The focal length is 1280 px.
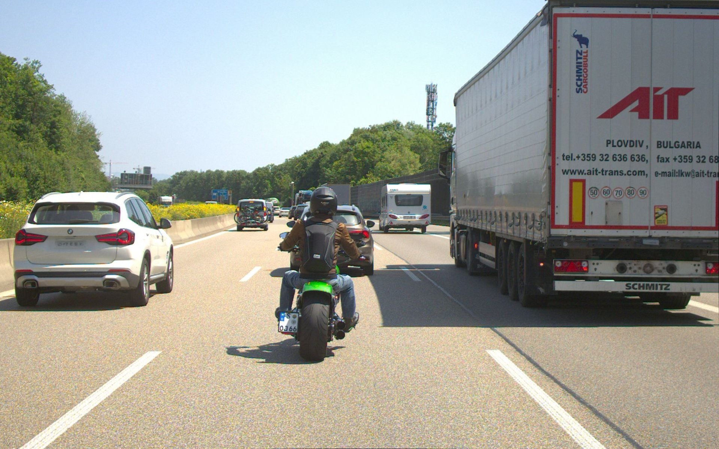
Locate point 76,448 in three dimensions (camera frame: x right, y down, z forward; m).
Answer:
(-1.72, 1.40, 7.88)

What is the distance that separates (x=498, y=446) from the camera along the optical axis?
8081mm

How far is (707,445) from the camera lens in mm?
8146

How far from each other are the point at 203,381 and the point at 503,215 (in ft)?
39.4

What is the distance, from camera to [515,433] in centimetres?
842

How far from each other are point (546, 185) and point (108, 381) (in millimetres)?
6552

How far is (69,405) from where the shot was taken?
9.62 meters

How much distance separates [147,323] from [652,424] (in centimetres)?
854

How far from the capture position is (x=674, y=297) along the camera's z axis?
61.3 feet

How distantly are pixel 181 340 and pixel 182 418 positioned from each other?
5240 mm

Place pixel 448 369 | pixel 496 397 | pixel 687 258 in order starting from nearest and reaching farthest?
pixel 496 397 < pixel 448 369 < pixel 687 258

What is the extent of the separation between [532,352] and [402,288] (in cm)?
991

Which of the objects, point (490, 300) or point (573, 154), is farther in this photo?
point (490, 300)

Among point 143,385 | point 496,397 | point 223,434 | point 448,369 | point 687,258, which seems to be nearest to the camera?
point 223,434

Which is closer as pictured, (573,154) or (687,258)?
(573,154)

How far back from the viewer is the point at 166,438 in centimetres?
833

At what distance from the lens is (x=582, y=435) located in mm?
8486

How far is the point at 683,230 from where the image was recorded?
15.4 meters

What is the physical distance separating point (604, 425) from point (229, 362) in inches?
176

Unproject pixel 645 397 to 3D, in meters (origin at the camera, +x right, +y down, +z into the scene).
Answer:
(2.27, 1.39, 10.10)

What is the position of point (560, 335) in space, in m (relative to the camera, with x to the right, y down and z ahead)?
(2.36, 1.33, 14.91)

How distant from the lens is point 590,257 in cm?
1719

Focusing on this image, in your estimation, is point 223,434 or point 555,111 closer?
point 223,434
